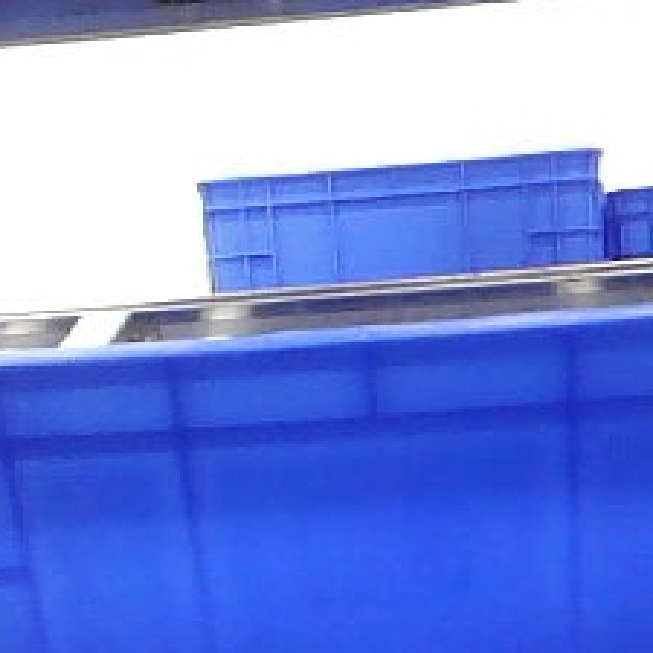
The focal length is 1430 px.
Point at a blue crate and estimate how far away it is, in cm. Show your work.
Location: (526, 210)
Edges: (208, 237), (601, 204)
Apparent span = sqrt((601 - 208)^2 + (237 - 204)^2) = 394 px
True span ≈ 42.5 cm
Depth = focal length * true span / apparent span = 1430 * 42.5 / 394 = 154.3 cm
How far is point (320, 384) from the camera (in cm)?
50.2
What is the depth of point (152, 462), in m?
0.518
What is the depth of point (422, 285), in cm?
118.8
